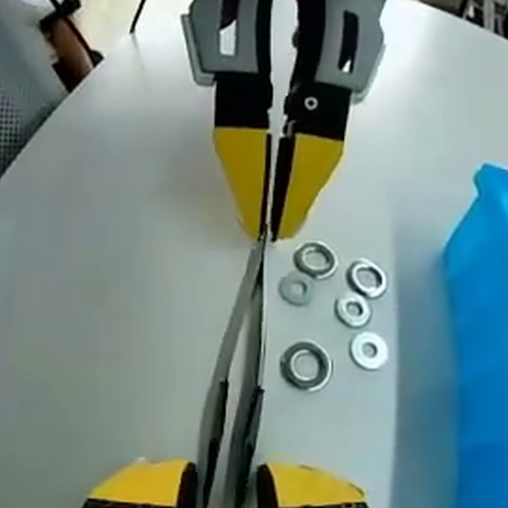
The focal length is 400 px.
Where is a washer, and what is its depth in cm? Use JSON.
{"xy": [305, 350], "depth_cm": 14.9}
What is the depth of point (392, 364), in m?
0.15
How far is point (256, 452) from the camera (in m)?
0.13
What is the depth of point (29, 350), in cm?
13.9
